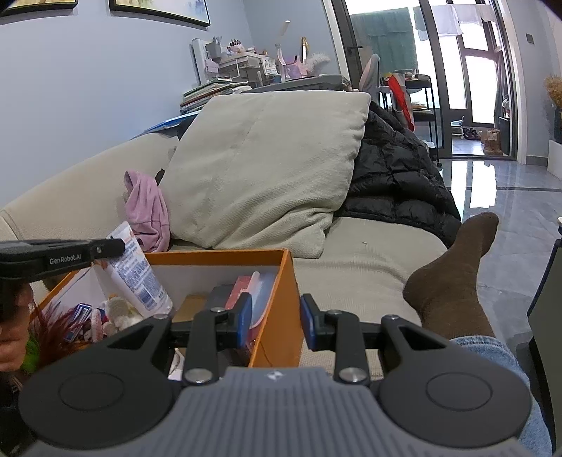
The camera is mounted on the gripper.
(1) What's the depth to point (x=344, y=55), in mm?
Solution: approx. 1783mm
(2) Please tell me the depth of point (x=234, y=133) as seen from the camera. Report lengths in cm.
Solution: approx. 53.9cm
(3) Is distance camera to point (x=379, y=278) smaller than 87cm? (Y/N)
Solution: Y
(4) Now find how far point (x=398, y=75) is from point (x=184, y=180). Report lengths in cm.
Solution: approx. 149.0cm
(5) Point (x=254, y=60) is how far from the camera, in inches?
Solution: approx. 51.8in
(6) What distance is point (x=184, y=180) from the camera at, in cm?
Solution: approx. 53.5cm
